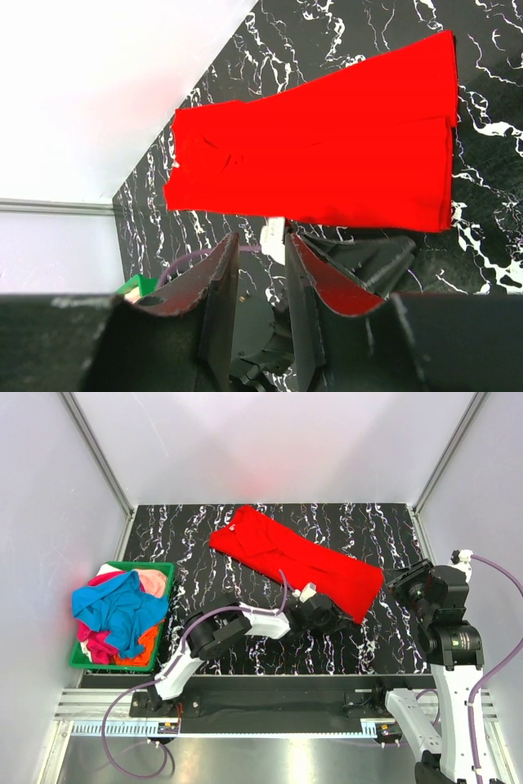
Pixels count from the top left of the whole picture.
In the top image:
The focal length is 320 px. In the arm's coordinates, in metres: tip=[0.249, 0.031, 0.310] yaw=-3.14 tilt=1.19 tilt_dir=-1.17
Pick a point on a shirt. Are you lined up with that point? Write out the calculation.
Shirt: at (327, 163)
Spot straight below the gripper: (448, 244)
Gap right in the picture ≈ -0.149 m
Gap up in the picture ≈ 0.121 m
Picture right, in the arm's axes = (cos(yaw), sin(yaw)) = (cos(-3.14), sin(-3.14)) = (-1.000, -0.002)
Picture up, in the arm's axes = (-sin(yaw), cos(yaw)) = (0.002, -1.000)
Move = gap right · picture right + gap up · picture up = -0.149 · (-1.000, -0.002) + 0.121 · (0.002, -1.000) = (0.149, -0.121) m
Target = tip + move = (0.249, 0.031) + (0.149, -0.121) = (0.398, -0.090) m
Distance to move = √(0.149² + (-0.121)²) = 0.192 m
Lined up (within 0.02 m)? 0.192 ≥ 0.02, so no
